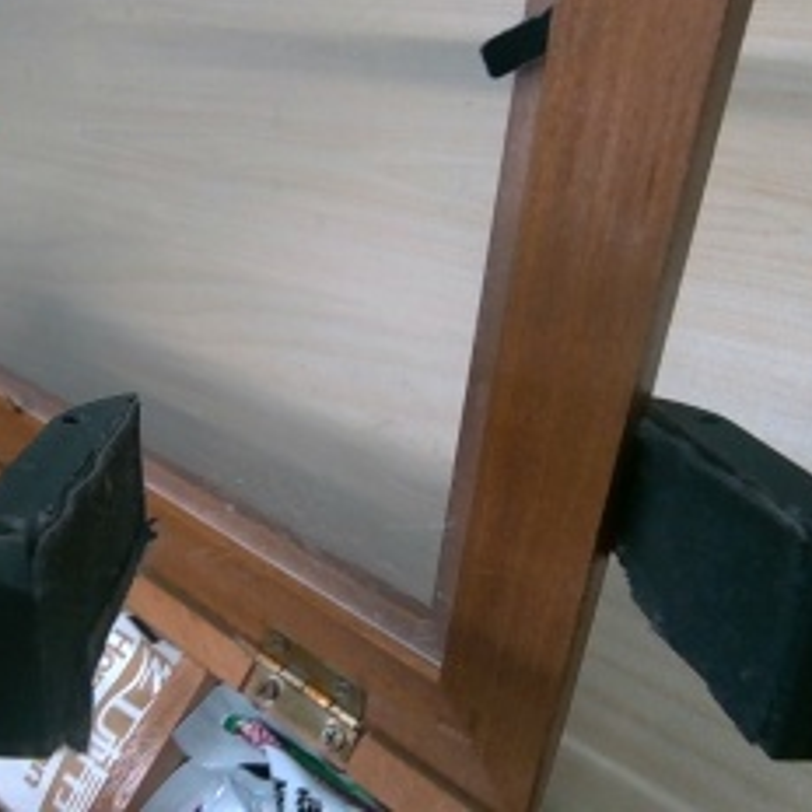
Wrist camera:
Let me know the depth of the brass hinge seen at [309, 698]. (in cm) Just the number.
14

